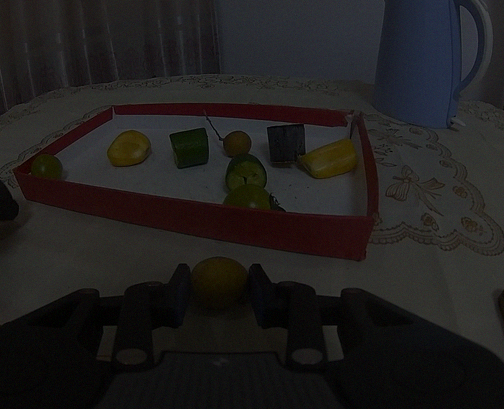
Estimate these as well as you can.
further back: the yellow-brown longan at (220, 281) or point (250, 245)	point (250, 245)
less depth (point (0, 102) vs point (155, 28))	point (0, 102)
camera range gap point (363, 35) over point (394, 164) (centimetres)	67.2
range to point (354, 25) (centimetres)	95.5
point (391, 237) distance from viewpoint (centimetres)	20.1
